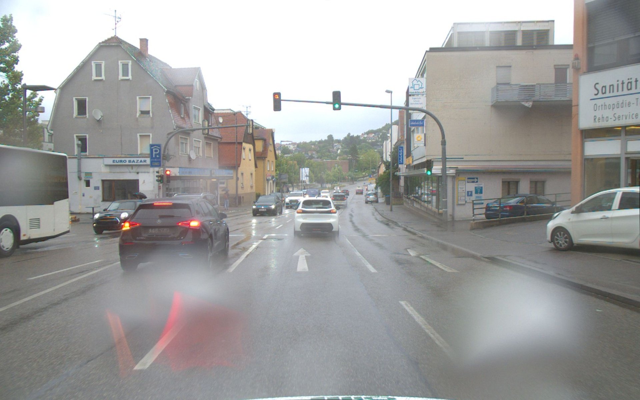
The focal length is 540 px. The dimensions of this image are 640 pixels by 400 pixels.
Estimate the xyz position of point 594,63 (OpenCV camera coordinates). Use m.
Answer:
(7.92, -3.72, 15.81)

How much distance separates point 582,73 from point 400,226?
11828 millimetres

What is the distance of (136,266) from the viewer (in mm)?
10595

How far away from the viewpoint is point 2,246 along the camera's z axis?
13.9m

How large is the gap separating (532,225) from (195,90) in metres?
34.9

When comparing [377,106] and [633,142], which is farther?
[377,106]

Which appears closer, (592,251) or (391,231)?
(592,251)

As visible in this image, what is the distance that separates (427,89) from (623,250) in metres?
25.0

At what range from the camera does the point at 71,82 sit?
4352 centimetres

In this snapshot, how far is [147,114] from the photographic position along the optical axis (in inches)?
1847

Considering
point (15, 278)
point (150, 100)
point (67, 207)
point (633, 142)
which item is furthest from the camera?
point (150, 100)

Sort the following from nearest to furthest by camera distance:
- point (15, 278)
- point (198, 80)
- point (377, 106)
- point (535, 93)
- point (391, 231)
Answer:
point (15, 278)
point (391, 231)
point (377, 106)
point (535, 93)
point (198, 80)

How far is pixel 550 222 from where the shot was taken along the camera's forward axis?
14.0 meters

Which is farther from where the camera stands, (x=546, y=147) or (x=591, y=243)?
(x=546, y=147)

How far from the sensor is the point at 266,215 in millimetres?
40136

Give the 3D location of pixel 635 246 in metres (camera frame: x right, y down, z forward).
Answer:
(6.92, 1.06, 11.98)

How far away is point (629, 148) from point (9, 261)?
1647 cm

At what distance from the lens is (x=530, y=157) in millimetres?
35852

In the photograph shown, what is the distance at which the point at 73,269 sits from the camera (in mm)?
11331

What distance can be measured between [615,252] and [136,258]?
10.5 meters

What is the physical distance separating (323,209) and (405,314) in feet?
40.0

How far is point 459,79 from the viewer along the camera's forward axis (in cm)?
3604

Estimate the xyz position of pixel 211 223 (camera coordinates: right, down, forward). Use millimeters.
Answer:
(-2347, 520, 11066)
